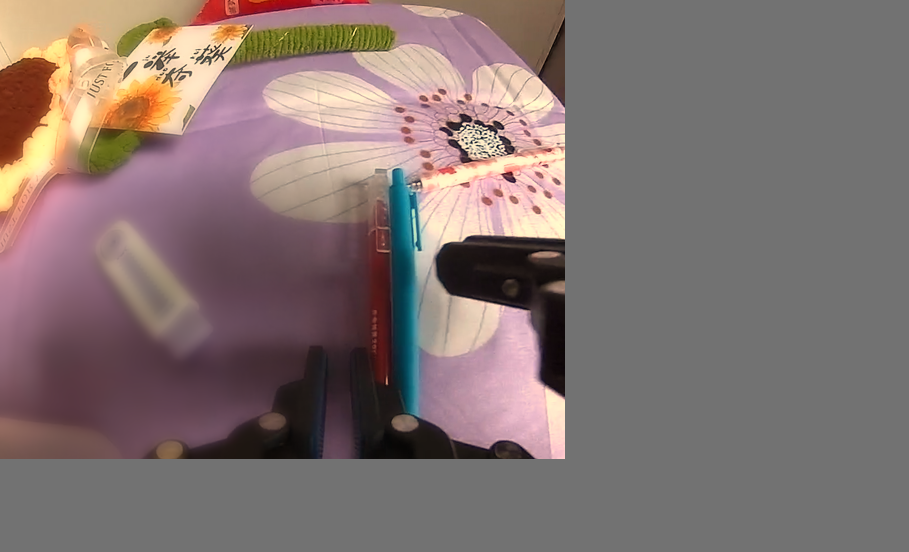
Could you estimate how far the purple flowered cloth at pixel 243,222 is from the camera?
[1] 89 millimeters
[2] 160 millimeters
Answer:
2
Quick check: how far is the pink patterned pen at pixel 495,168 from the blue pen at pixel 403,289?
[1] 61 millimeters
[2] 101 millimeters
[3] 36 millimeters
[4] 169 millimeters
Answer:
2
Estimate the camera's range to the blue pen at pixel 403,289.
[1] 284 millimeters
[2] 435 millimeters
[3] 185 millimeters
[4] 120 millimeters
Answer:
4
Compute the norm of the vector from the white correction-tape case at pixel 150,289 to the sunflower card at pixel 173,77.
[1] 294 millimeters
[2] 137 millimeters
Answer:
2
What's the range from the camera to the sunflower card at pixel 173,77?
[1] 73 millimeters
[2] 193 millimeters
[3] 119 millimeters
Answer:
2
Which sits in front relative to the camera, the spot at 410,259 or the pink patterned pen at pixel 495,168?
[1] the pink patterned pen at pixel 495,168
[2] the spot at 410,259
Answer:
2
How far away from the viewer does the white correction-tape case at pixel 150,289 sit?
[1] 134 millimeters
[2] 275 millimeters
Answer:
1
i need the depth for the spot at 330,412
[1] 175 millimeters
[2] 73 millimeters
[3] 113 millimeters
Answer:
3
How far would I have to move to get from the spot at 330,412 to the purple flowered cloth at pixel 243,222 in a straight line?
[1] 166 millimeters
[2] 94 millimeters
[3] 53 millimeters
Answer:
2
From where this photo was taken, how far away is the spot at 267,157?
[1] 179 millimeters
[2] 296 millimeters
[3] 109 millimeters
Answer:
1
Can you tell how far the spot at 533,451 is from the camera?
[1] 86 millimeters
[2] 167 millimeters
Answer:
1
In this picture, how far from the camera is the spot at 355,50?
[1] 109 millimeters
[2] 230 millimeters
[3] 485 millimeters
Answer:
2
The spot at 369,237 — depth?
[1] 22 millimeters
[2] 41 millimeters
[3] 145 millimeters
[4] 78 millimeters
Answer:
3
